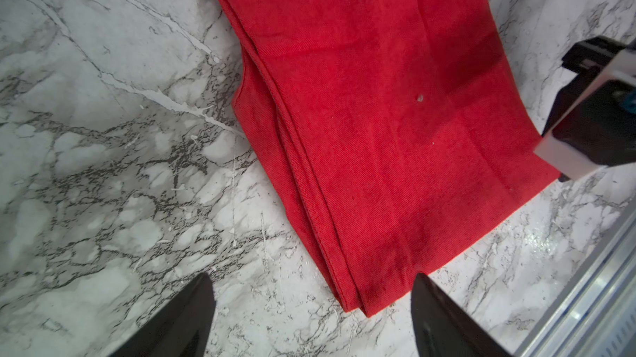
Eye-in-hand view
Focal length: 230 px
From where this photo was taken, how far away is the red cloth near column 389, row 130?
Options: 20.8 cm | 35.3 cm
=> 20.8 cm
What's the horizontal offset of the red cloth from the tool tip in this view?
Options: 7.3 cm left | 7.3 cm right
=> 7.3 cm right
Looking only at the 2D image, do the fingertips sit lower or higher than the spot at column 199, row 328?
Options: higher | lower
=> higher
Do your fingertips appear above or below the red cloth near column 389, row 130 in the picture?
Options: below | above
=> below
